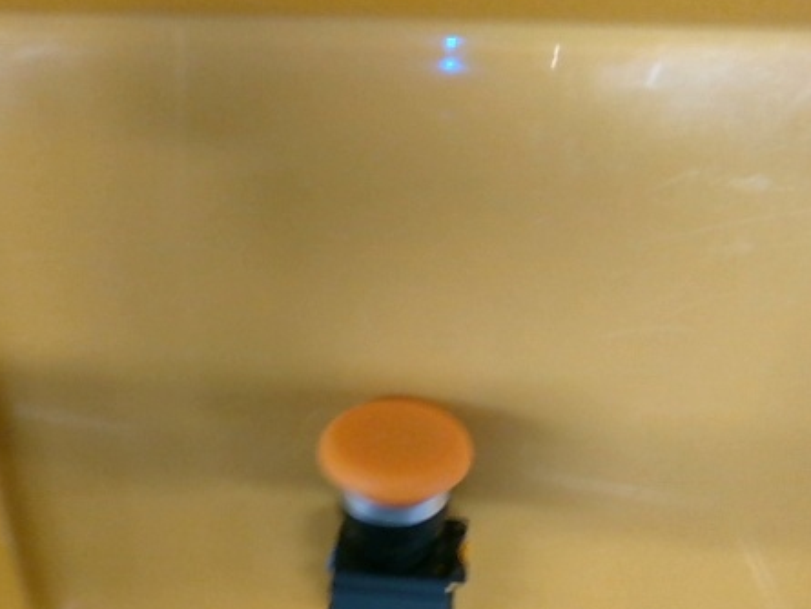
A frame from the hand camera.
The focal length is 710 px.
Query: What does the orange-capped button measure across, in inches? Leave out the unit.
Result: 1.6
